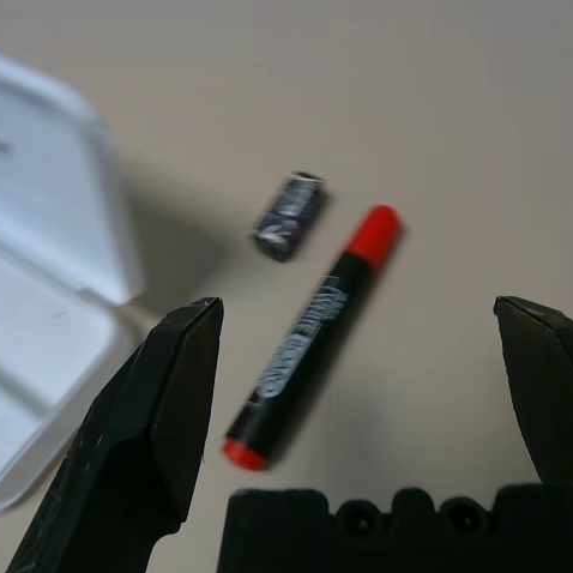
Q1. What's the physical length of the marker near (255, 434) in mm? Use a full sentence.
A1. The longest side of the marker near (255, 434) is approximately 120 mm.

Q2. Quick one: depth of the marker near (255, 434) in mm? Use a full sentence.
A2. The marker near (255, 434) is at a depth of 164 mm.

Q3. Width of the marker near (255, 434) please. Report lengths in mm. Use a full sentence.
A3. The breadth of the marker near (255, 434) is about 18 mm.

